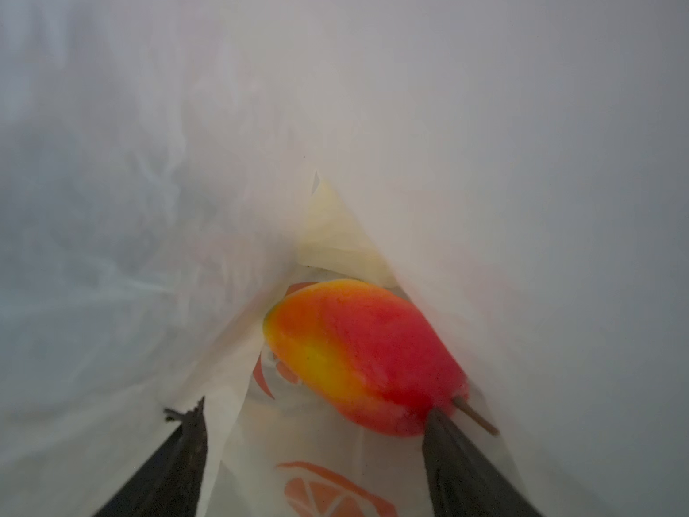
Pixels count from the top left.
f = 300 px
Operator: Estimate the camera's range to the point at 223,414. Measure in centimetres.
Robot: Roughly 15.8 cm from the viewpoint.
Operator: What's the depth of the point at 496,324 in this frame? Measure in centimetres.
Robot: Approximately 14.1 cm.
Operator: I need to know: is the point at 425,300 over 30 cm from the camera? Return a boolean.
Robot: false
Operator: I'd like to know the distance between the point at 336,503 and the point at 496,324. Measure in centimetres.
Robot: Roughly 9.9 cm in a straight line.
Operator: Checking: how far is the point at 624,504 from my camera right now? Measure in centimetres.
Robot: I'd say 10.2 cm.
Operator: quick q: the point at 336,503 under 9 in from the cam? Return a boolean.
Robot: true
